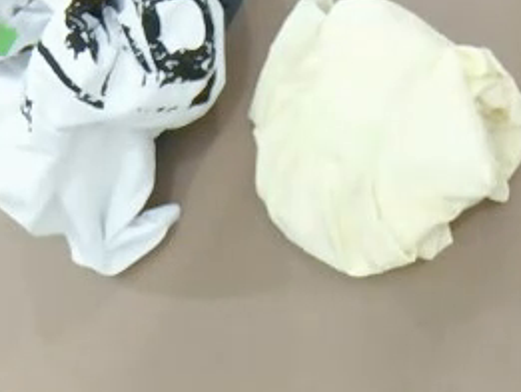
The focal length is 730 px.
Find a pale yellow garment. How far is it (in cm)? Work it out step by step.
Location: (392, 127)
Edges: (321, 258), (435, 31)
Size in pixels = √((435 - 321)² + (258 - 31)²) = 254 px
Physical size ≈ 20.5 cm
Depth = focal length × physical size / size in pixels = 730 × 20.5 / 254 = 58.9 cm
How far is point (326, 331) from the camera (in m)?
0.594
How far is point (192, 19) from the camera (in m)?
0.584
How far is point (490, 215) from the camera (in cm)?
56.1
